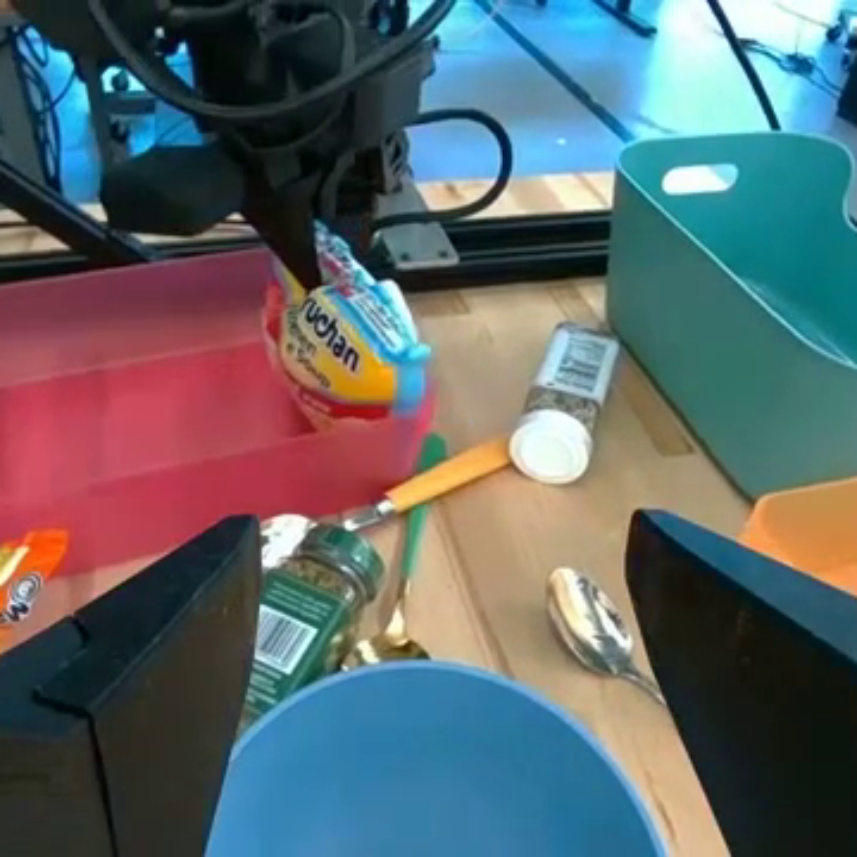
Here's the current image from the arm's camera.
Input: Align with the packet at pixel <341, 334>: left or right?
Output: Left
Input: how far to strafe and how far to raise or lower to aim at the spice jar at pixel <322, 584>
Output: 1.6 in to the left; 5.2 in down
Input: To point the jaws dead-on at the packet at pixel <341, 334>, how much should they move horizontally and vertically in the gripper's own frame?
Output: 1.4 in to the left; 1.6 in down
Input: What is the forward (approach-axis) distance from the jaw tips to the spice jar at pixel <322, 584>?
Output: About 7.8 in
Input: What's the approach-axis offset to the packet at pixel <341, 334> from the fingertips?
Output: About 11.3 in
